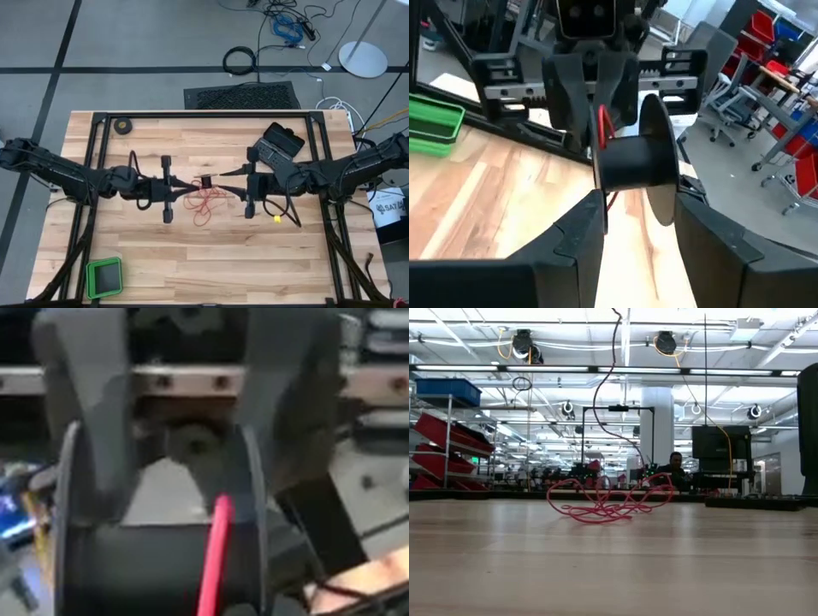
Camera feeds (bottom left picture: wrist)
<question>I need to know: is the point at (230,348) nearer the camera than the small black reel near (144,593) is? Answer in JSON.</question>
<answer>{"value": false}</answer>
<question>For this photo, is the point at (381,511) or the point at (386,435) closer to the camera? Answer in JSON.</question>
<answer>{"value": "point at (386,435)"}</answer>
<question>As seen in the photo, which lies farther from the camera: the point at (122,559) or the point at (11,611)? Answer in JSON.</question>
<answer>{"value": "point at (11,611)"}</answer>
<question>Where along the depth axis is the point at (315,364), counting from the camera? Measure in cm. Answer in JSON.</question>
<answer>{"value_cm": 20.6}</answer>
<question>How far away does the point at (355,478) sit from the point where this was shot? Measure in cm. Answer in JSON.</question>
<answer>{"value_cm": 314.5}</answer>
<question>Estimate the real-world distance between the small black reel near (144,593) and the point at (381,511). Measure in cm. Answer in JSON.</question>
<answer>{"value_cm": 270.1}</answer>
